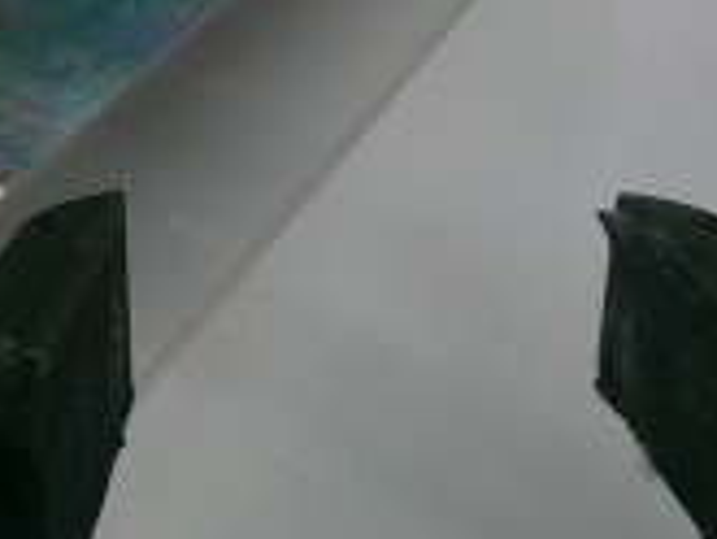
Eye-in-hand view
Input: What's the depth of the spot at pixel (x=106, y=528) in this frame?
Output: Roughly 0.190m.
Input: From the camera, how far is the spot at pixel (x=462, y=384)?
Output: Roughly 0.199m.
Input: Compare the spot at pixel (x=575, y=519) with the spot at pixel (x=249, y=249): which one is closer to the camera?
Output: The spot at pixel (x=575, y=519).
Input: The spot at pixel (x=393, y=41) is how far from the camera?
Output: Roughly 0.249m.
